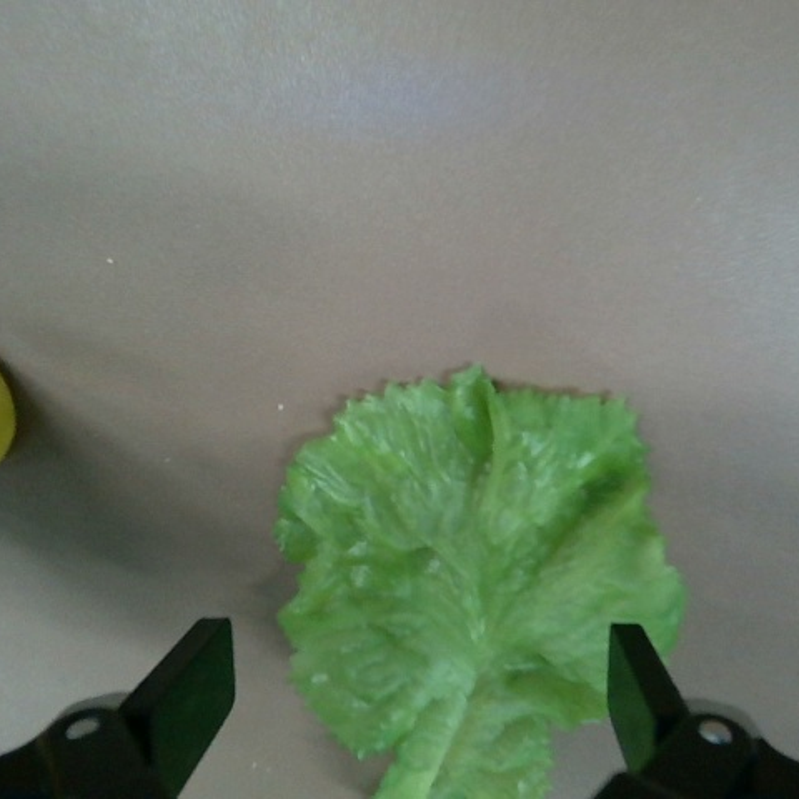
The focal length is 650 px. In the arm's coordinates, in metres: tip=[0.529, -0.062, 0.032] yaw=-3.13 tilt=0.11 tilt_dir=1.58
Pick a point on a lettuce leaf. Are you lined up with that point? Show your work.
Lettuce leaf: pixel (473, 566)
Where the gripper would land: (430, 585)
Offset right in the picture ≈ 0.013 m
Offset up in the picture ≈ 0.006 m
Picture right, in the arm's axes = (cos(yaw), sin(yaw)) = (cos(-3.13), sin(-3.13)) = (-1.000, -0.012)
Picture up, in the arm's axes = (-sin(yaw), cos(yaw)) = (0.012, -1.000)
Move = offset right × picture right + offset up × picture up = 0.013 × (-1.000, -0.012) + 0.006 × (0.012, -1.000) = (-0.013, -0.006) m
Target = tip + move = (0.529, -0.062) + (-0.013, -0.006) = (0.516, -0.068) m
Length of the move = √((-0.013)² + (-0.006)²) = 0.014 m
Lined up (within 0.02 m)? 0.014 < 0.02, so yes
